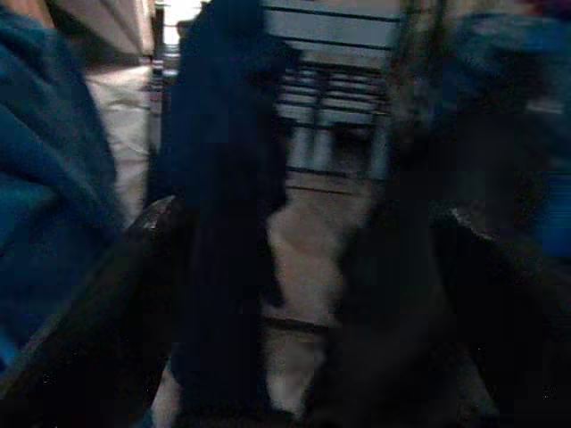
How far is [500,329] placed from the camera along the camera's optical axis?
0.231 ft

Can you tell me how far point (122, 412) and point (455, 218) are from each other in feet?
0.267

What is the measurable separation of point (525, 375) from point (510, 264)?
0.065 feet

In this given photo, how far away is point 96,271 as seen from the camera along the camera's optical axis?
6.4 cm

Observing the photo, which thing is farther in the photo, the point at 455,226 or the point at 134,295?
the point at 455,226

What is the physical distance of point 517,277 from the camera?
0.067 metres

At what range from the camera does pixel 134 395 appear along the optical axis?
0.212 feet

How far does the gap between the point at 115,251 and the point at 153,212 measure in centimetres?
1.6

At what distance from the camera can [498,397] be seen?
71 millimetres

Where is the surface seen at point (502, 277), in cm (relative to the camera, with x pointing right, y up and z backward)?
(4.2, -1.3, -7.0)

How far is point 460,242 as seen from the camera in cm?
8.5

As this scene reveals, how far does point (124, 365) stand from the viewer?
0.061 metres

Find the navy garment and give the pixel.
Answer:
(222, 179)

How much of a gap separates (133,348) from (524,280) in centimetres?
7.1

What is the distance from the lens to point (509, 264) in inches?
2.72

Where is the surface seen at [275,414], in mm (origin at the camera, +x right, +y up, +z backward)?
(-2, -33, -59)
